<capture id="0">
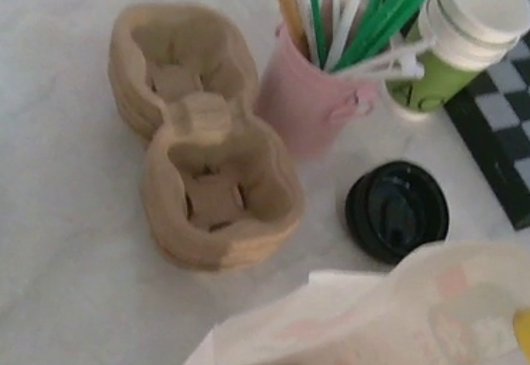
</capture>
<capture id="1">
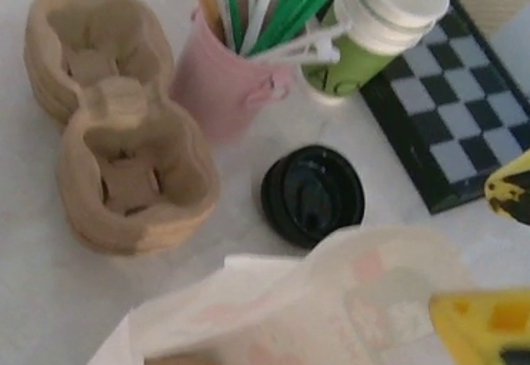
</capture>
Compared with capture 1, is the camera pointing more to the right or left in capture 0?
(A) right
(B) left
(B)
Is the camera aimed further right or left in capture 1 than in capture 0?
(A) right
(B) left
(A)
